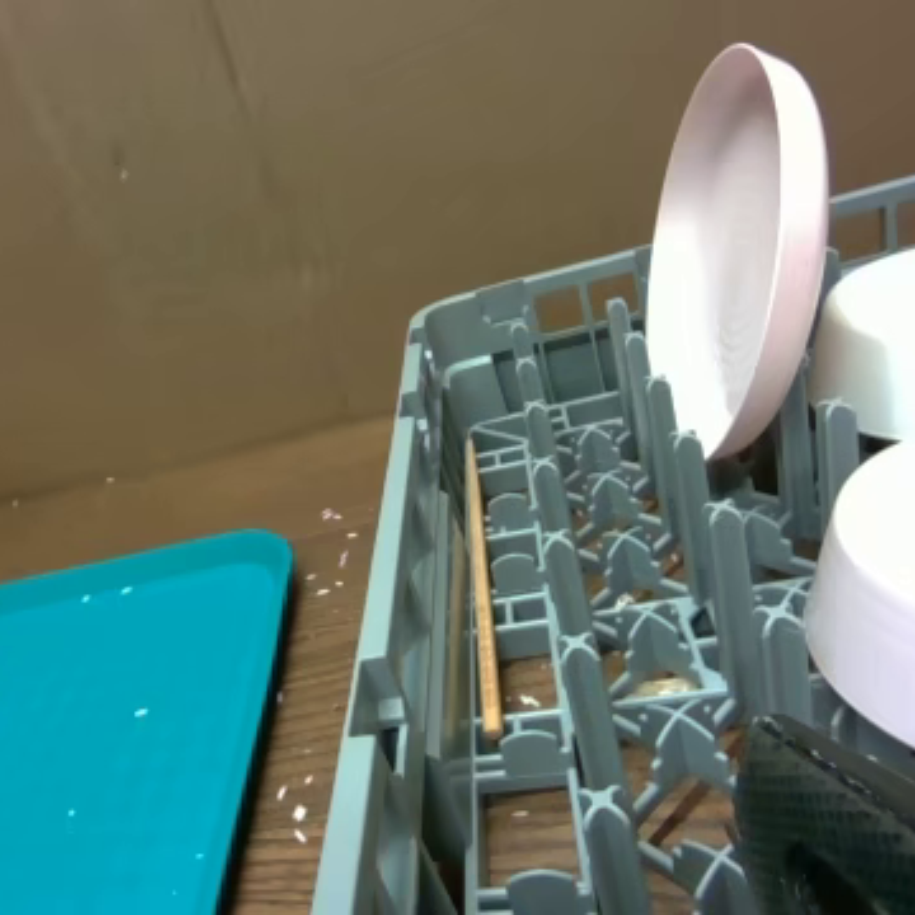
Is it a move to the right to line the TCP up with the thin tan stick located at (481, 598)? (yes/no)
yes

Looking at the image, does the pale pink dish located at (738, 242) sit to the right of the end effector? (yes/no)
yes

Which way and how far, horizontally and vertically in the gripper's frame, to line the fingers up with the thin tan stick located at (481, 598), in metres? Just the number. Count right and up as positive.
[0.061, -0.141]

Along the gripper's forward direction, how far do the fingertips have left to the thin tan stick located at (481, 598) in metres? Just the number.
0.237

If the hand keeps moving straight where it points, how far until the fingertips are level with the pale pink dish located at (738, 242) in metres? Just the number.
0.332

